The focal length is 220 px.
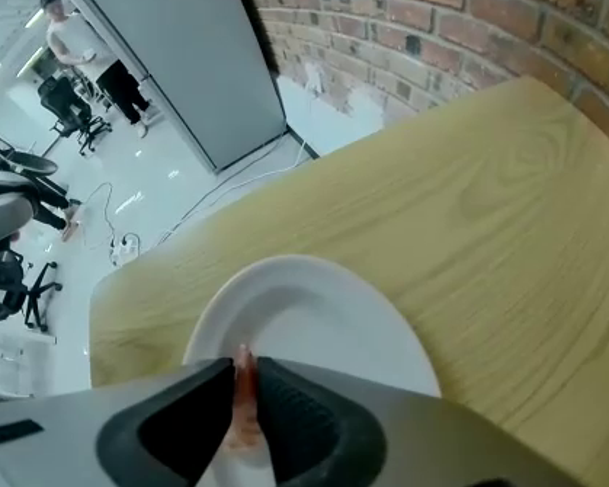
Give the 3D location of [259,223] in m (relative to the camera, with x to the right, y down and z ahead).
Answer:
(-0.031, -0.014, 0.150)

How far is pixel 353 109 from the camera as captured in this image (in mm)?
677

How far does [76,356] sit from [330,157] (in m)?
1.711

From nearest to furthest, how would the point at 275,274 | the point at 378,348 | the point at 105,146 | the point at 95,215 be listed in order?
the point at 378,348
the point at 275,274
the point at 95,215
the point at 105,146

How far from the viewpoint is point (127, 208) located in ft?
4.116

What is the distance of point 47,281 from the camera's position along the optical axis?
1078 millimetres

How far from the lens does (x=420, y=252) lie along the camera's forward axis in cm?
12.6

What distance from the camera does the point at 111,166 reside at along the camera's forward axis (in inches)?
62.92

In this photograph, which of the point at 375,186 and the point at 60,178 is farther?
the point at 60,178

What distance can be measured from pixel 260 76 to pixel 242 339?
1196mm

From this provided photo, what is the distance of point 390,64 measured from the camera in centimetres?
43.3

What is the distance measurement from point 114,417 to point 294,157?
1243 millimetres

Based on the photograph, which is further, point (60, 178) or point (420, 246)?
point (60, 178)

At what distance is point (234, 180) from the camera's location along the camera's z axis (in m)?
1.176

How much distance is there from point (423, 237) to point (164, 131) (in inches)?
88.74

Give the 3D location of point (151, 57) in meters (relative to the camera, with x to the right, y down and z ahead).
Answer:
(-0.557, -0.775, 0.582)

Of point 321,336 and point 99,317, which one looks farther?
point 99,317

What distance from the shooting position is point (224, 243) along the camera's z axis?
0.147 meters

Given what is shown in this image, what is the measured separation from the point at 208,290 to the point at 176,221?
1.203 metres

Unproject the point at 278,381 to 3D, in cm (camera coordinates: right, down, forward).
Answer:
(-0.8, 5.3, 7.5)

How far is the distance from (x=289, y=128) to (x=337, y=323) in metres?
1.307

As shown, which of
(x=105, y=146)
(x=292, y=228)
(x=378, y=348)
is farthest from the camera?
(x=105, y=146)

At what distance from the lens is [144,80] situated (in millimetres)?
633
